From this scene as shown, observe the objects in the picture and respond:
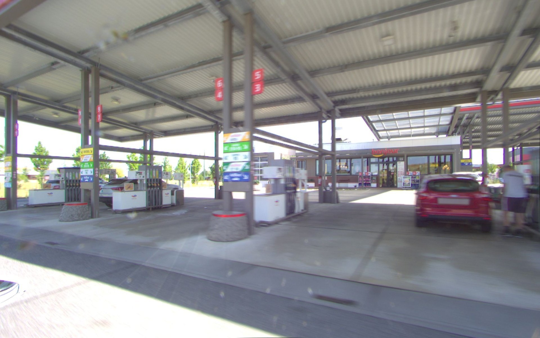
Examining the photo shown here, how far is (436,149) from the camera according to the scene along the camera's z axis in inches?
966

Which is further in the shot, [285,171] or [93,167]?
[93,167]

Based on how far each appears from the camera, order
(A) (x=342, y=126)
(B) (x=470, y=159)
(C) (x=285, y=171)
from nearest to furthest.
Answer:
1. (C) (x=285, y=171)
2. (B) (x=470, y=159)
3. (A) (x=342, y=126)

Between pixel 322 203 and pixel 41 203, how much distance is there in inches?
589

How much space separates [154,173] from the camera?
13020 millimetres

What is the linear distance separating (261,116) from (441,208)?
12.2 meters

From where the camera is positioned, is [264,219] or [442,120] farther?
[442,120]

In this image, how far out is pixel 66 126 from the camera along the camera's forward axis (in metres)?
21.1

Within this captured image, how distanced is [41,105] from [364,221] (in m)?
17.8

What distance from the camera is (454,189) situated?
23.8 feet

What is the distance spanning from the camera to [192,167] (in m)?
56.7

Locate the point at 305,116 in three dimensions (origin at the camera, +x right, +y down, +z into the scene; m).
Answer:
(2.12, -3.29, 16.46)

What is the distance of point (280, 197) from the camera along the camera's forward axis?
8906 millimetres

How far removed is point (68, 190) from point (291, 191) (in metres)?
14.0

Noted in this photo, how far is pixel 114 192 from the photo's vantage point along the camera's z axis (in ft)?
38.7

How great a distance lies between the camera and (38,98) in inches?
581

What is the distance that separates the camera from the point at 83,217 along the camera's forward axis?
10.0 meters

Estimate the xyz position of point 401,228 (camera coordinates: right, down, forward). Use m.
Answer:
(3.73, 1.48, 7.83)

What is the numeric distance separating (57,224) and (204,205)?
6.40 metres

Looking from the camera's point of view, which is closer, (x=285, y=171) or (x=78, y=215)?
(x=285, y=171)

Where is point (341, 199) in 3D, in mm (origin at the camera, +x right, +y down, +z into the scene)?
(4404, 1494, 17061)

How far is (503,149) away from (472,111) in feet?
43.5

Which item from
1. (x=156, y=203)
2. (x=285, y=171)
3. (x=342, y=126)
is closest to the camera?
(x=285, y=171)
